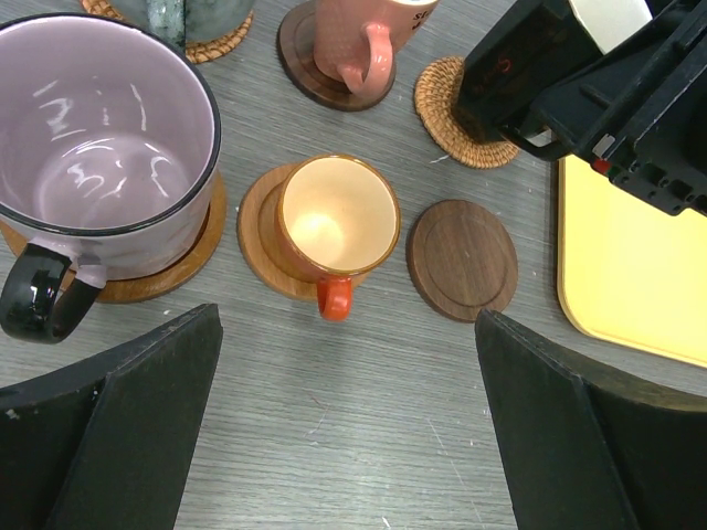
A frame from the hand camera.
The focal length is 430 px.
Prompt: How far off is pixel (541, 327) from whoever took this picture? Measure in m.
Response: around 0.322 meters

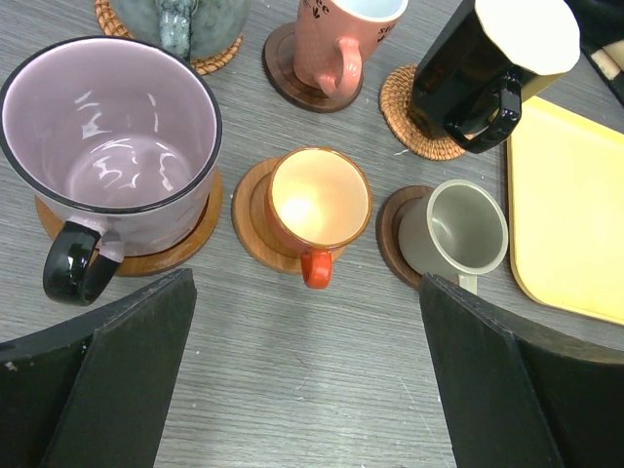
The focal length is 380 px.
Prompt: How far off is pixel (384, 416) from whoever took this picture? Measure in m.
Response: around 0.260 meters

